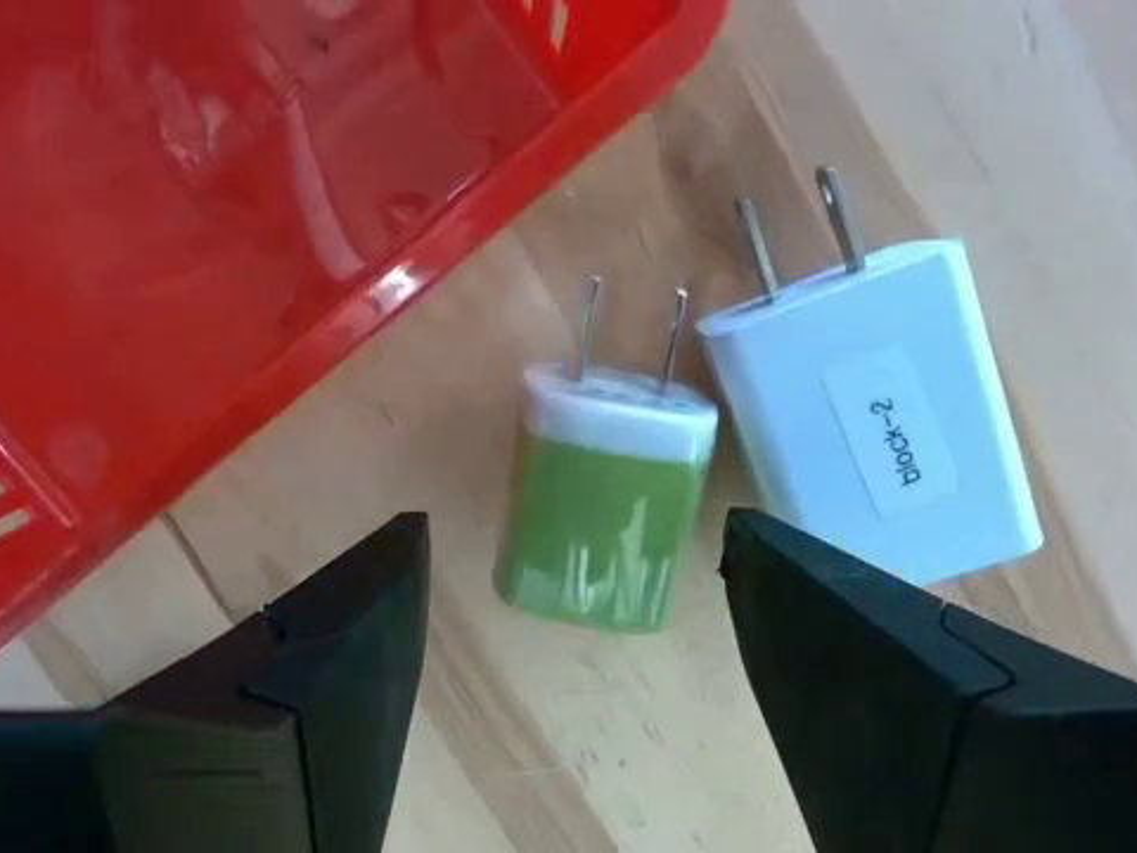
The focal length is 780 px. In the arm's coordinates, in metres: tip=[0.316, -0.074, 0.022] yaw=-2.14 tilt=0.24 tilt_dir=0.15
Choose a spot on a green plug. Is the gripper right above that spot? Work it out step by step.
Green plug: pixel (600, 503)
Going straight down, the gripper lands at: (601, 530)
Offset right in the picture ≈ 0.000 m
Offset up in the picture ≈ 0.004 m
Picture right, in the arm's axes = (cos(yaw), sin(yaw)) = (cos(-2.14), sin(-2.14)) = (-0.539, -0.842)
Picture up, in the arm's axes = (-sin(yaw), cos(yaw)) = (0.842, -0.539)
Move = offset right · picture right + offset up · picture up = 0.000 · (-0.539, -0.842) + 0.004 · (0.842, -0.539) = (0.003, -0.002) m
Goal = tip + move = (0.316, -0.074) + (0.003, -0.002) = (0.319, -0.076) m
Distance to move = √(0.003² + (-0.002)²) = 0.004 m
Lined up (within 0.02 m)? 0.004 < 0.02, so yes
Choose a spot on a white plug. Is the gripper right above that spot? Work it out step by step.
White plug: pixel (879, 415)
Going straight down, the gripper lands at: (601, 530)
Offset right in the picture ≈ 0.040 m
Offset up in the picture ≈ 0.019 m
Picture right, in the arm's axes = (cos(yaw), sin(yaw)) = (cos(-2.14), sin(-2.14)) = (-0.539, -0.842)
Picture up, in the arm's axes = (-sin(yaw), cos(yaw)) = (0.842, -0.539)
Move = offset right · picture right + offset up · picture up = 0.040 · (-0.539, -0.842) + 0.019 · (0.842, -0.539) = (-0.006, -0.044) m
Goal = tip + move = (0.316, -0.074) + (-0.006, -0.044) = (0.310, -0.118) m
Distance to move = √((-0.006)² + (-0.044)²) = 0.044 m
Lined up (within 0.02 m)? 0.044 ≥ 0.02, so no
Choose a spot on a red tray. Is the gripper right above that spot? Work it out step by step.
Red tray: pixel (121, 309)
Going straight down, the gripper lands at: (601, 530)
Offset right in the picture ≈ -0.091 m
Offset up in the picture ≈ 0.033 m
Picture right, in the arm's axes = (cos(yaw), sin(yaw)) = (cos(-2.14), sin(-2.14)) = (-0.539, -0.842)
Picture up, in the arm's axes = (-sin(yaw), cos(yaw)) = (0.842, -0.539)
Move = offset right · picture right + offset up · picture up = -0.091 · (-0.539, -0.842) + 0.033 · (0.842, -0.539) = (0.077, 0.059) m
Goal = tip + move = (0.316, -0.074) + (0.077, 0.059) = (0.393, -0.015) m
Distance to move = √(0.077² + 0.059²) = 0.097 m
Lined up (within 0.02 m)? 0.097 ≥ 0.02, so no
